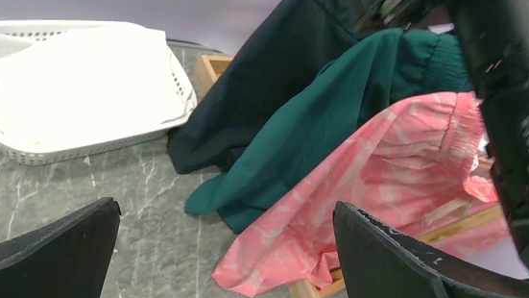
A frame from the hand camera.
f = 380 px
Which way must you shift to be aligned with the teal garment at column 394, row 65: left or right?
right
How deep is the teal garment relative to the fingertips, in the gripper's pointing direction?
roughly 30.5 centimeters
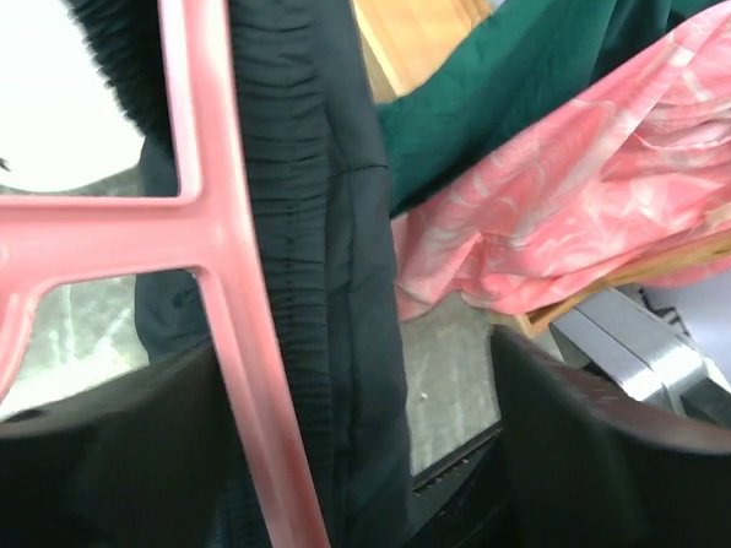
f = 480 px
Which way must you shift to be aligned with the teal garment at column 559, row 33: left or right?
right
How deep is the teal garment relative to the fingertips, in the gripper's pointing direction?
roughly 25.8 centimeters
